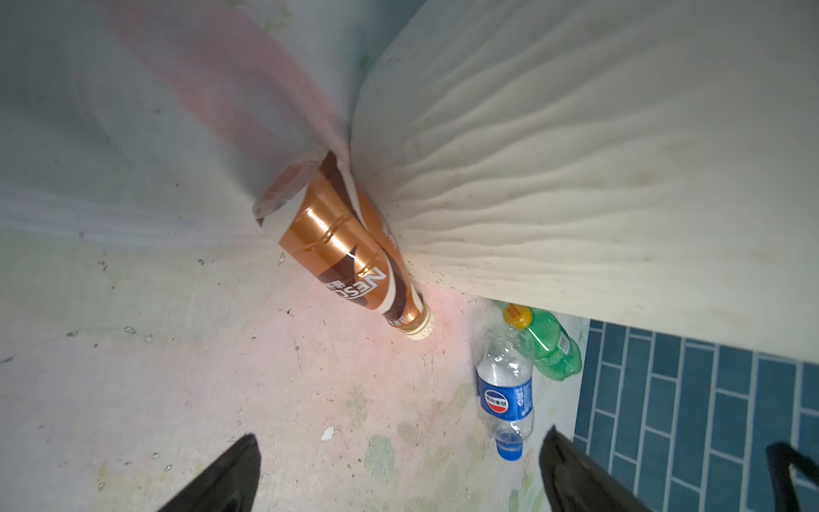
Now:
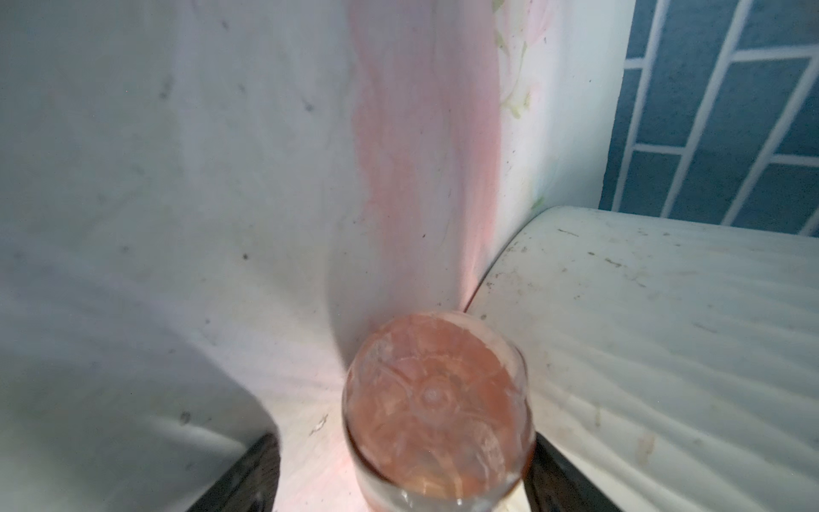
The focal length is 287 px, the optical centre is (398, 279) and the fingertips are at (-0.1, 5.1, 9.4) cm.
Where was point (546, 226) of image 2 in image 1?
[377, 68]
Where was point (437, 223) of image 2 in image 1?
[272, 120]
